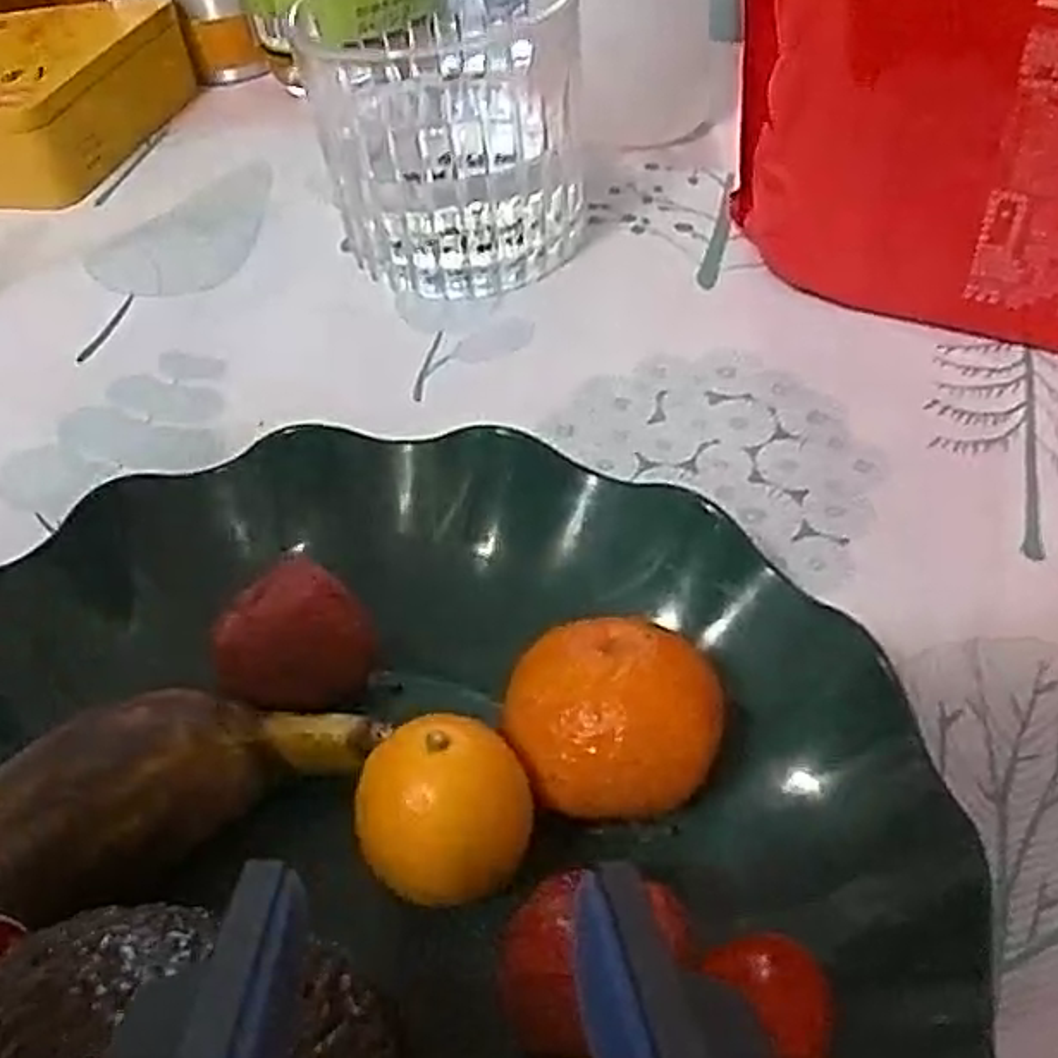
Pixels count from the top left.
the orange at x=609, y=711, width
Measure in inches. 1.6 inches
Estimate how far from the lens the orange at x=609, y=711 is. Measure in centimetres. 18.0 centimetres
